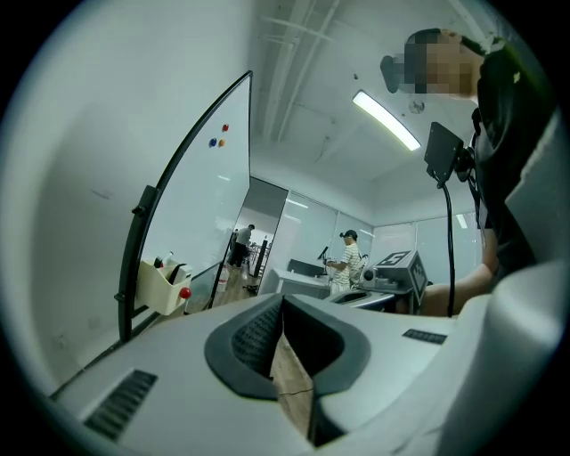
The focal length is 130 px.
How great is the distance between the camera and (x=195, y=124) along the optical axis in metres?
0.261

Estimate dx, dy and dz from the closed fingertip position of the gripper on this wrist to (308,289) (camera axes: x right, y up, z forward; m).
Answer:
(0.449, -1.127, 2.333)

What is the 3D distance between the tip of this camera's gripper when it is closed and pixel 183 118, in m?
0.404

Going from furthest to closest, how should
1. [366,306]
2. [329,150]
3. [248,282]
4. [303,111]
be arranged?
[248,282] → [329,150] → [303,111] → [366,306]

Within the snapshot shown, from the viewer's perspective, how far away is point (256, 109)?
6.287 ft

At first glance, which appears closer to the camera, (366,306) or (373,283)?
(366,306)

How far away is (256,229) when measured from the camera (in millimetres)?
4001

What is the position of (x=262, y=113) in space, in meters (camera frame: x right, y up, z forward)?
(-0.417, 2.114, 2.019)

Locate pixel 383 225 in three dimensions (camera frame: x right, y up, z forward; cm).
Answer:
(236.6, 5.4, 281.2)

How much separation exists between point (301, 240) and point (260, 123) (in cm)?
248.0

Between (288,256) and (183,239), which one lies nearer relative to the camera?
(183,239)

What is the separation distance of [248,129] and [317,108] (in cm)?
196.3

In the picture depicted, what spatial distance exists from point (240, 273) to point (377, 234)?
12.259 feet

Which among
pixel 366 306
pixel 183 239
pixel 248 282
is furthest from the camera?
pixel 248 282

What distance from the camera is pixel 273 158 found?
2.582m

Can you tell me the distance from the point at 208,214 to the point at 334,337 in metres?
0.675

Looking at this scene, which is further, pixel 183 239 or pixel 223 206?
pixel 223 206

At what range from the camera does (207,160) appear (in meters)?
0.401

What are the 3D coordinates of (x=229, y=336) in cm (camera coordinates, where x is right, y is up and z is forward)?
(-3.5, -6.9, 6.8)

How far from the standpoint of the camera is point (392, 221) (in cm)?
257.6

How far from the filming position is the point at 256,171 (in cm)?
248.1

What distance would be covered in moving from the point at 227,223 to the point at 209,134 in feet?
2.583

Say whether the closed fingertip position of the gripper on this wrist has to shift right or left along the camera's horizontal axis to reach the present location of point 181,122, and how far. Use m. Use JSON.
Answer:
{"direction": "left", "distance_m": 0.245}

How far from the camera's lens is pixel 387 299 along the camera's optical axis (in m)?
0.129

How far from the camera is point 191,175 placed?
1.134ft

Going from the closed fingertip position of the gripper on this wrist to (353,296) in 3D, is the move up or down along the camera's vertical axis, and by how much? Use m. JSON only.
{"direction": "down", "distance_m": 0.048}

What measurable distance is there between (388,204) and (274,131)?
3105 millimetres
